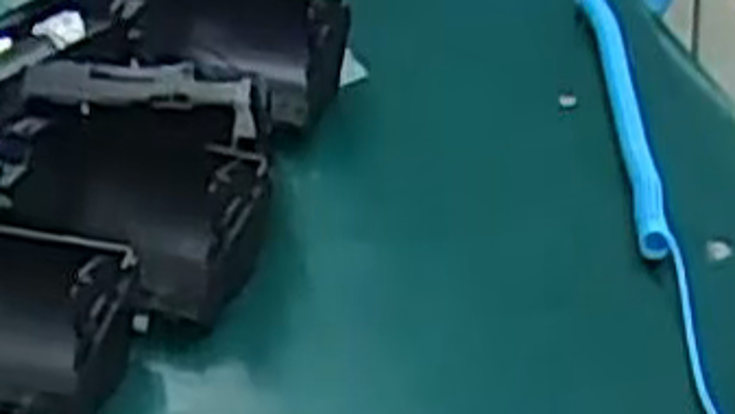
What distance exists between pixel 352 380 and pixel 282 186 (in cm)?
8.5

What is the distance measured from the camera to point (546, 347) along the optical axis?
411 millimetres

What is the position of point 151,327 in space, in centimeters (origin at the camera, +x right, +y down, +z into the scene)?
(-6.0, 3.4, 41.6)

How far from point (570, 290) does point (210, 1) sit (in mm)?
169

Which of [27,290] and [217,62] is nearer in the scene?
[27,290]

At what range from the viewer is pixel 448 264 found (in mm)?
441

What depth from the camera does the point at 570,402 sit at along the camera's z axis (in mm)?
394

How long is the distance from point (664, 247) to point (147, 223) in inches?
5.89

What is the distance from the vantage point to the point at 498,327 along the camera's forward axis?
42.0cm

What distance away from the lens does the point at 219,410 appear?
39.8 centimetres

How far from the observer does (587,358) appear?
1.328 ft

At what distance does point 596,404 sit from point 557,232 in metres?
0.070

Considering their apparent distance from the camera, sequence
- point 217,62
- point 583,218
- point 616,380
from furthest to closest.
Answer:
point 217,62 → point 583,218 → point 616,380

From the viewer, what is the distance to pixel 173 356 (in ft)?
1.351

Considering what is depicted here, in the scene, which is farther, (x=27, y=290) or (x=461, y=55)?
(x=461, y=55)

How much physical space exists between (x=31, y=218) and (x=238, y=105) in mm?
68

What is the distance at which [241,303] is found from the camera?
422mm

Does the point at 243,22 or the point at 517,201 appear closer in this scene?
the point at 517,201

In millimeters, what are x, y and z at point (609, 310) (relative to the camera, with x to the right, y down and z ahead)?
(69, 30, 416)

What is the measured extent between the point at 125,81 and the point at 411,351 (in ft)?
0.381

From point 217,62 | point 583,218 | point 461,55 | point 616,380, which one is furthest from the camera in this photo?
point 461,55

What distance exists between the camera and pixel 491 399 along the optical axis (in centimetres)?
39.9

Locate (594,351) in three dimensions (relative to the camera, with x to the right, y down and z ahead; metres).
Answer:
(0.063, 0.040, 0.407)
